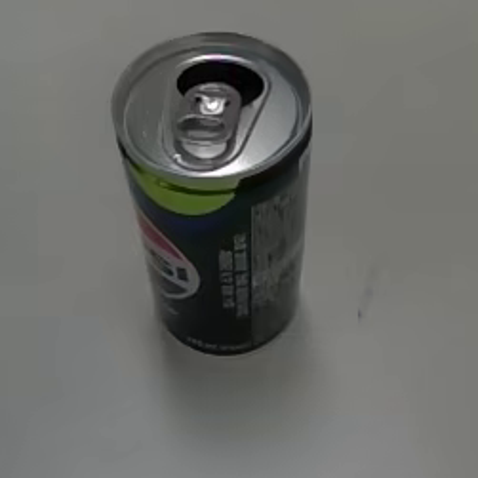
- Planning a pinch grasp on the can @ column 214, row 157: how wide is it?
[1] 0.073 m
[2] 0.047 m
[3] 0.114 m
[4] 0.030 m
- 2
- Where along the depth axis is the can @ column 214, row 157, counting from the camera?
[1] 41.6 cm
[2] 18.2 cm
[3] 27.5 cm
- 2
